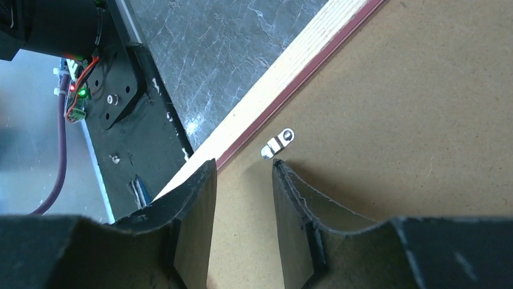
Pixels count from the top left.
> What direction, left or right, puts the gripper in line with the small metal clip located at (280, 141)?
right
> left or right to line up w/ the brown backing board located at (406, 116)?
right
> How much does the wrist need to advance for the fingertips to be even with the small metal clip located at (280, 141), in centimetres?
1.2
